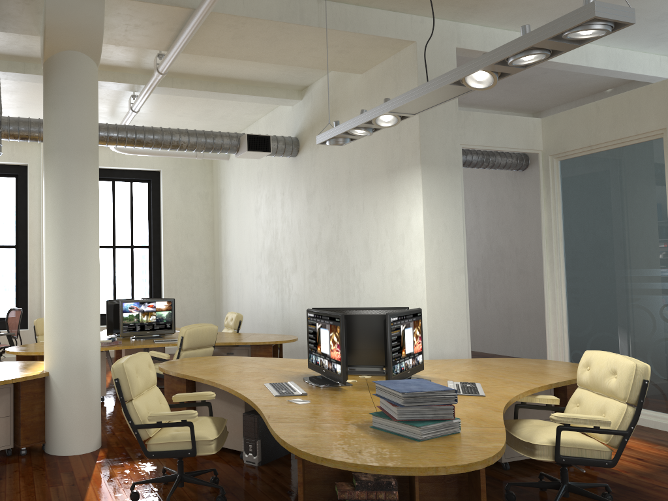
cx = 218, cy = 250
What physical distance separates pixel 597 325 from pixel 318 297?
3406 millimetres

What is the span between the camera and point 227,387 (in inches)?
172

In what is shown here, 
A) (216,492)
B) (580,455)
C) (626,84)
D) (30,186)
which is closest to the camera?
(580,455)

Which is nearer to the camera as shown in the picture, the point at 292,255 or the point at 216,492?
the point at 216,492

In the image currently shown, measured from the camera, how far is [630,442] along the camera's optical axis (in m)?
5.27

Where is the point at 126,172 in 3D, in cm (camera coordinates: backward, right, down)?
(-1242, -197, -167)

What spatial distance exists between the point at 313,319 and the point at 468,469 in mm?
2300

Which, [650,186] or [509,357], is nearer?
[650,186]

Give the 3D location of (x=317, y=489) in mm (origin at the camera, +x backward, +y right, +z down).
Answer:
(-3036, 519, 1255)

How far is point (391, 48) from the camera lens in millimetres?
6572

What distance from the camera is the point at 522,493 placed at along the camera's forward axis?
409 cm

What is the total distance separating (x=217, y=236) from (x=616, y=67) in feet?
24.8

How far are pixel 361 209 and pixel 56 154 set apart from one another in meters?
3.92

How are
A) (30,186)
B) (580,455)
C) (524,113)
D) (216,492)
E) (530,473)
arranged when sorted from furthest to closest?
(30,186), (524,113), (530,473), (216,492), (580,455)

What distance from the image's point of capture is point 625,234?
6066 millimetres

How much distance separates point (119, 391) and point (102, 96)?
6187mm

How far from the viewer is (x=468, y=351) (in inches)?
252

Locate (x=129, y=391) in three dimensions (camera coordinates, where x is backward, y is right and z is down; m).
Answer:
(-3.93, -0.60, 0.95)

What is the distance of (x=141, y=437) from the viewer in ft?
12.8

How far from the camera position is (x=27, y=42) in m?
6.94

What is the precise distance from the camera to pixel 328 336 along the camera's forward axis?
4400 mm

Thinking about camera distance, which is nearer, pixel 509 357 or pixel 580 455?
pixel 580 455

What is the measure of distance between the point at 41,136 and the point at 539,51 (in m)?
6.06
